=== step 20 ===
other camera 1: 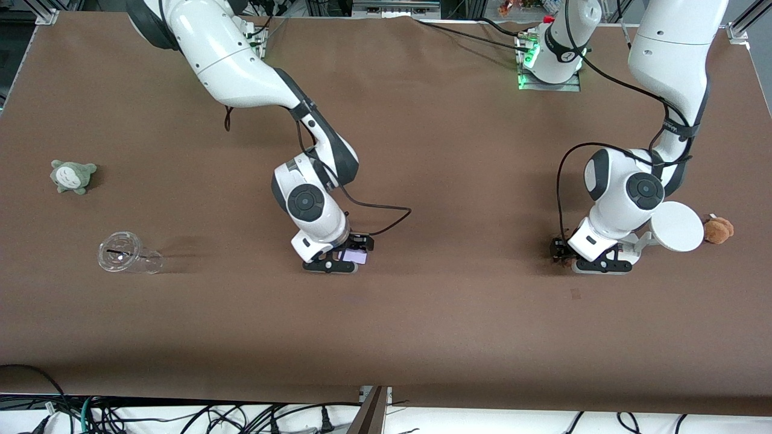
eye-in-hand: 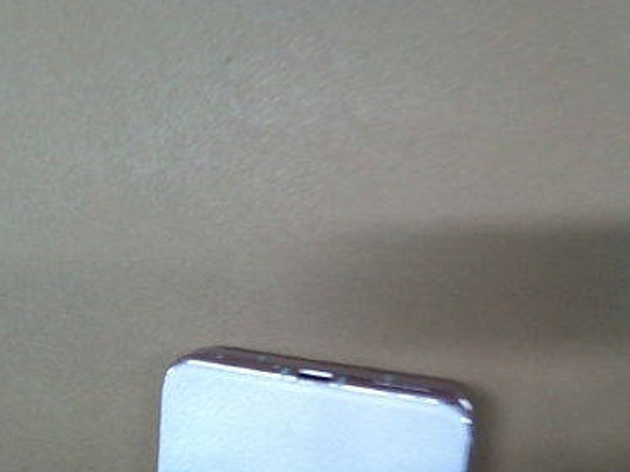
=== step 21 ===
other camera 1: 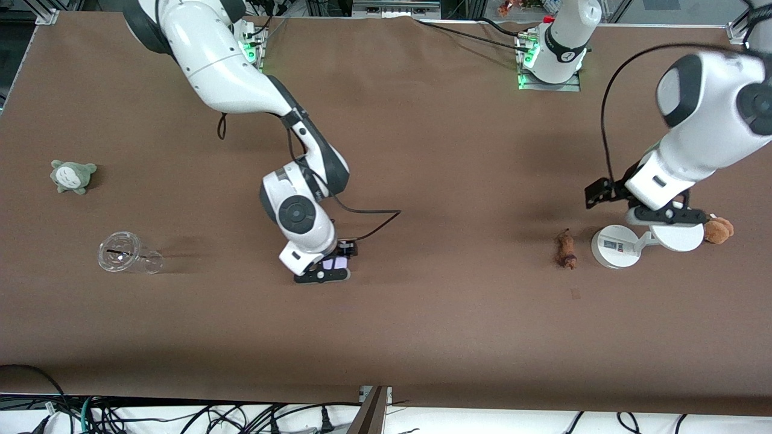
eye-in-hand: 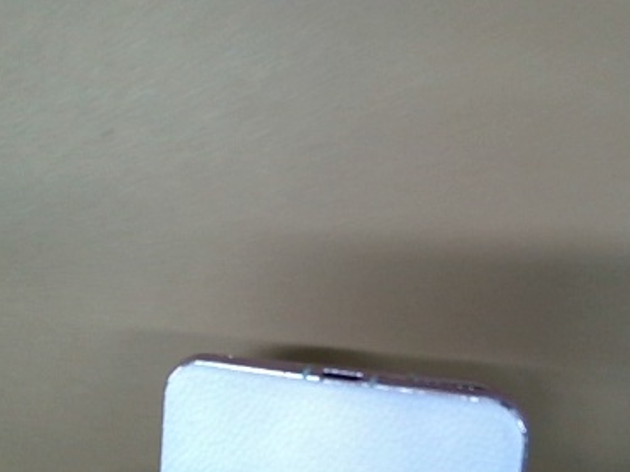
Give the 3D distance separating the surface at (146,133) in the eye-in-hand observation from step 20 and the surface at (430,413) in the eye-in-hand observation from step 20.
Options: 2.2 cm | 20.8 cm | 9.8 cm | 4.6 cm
9.8 cm

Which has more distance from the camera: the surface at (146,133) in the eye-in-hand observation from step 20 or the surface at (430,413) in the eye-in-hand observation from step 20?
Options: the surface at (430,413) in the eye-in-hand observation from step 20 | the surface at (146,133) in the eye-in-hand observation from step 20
the surface at (146,133) in the eye-in-hand observation from step 20

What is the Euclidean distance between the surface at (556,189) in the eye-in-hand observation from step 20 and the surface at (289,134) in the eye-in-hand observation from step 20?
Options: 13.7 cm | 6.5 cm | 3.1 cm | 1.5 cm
6.5 cm

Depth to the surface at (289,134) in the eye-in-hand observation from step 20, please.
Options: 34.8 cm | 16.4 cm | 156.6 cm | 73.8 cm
16.4 cm

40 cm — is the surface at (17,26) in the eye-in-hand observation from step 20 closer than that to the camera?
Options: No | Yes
Yes

